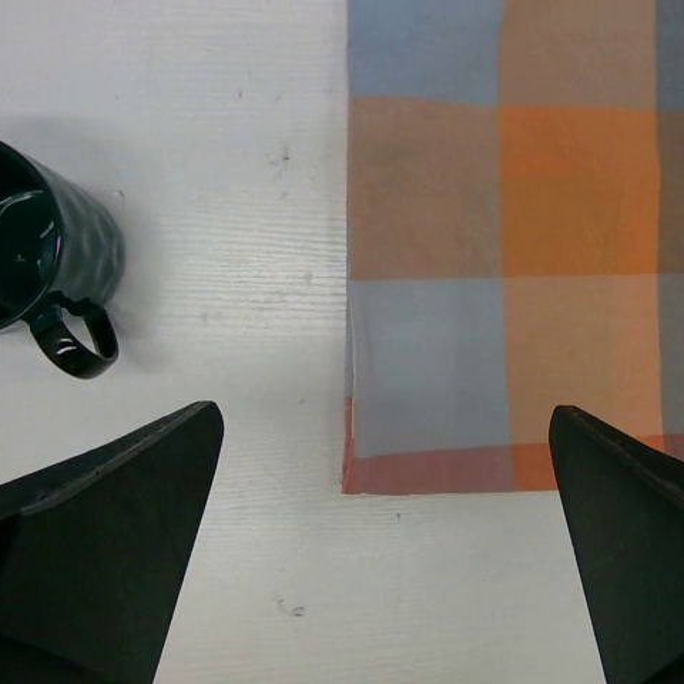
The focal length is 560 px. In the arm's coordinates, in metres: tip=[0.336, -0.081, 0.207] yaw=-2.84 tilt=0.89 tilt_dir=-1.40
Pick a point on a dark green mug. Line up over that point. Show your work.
Dark green mug: pixel (20, 242)
Where the gripper would land: (349, 377)
Offset right in the image ≈ -0.183 m
Offset up in the image ≈ 0.076 m
Image right, in the arm's axes = (cos(yaw), sin(yaw)) = (cos(-2.84), sin(-2.84)) = (-0.955, -0.297)
Image up, in the arm's axes = (-sin(yaw), cos(yaw)) = (0.297, -0.955)
Move = offset right × image right + offset up × image up = -0.183 × (-0.955, -0.297) + 0.076 × (0.297, -0.955) = (0.197, -0.018) m
Target = tip + move = (0.336, -0.081) + (0.197, -0.018) = (0.533, -0.099) m
Distance to move = √(0.197² + (-0.018)²) = 0.198 m
Already lined up (within 0.02 m)? 0.198 ≥ 0.02, so no
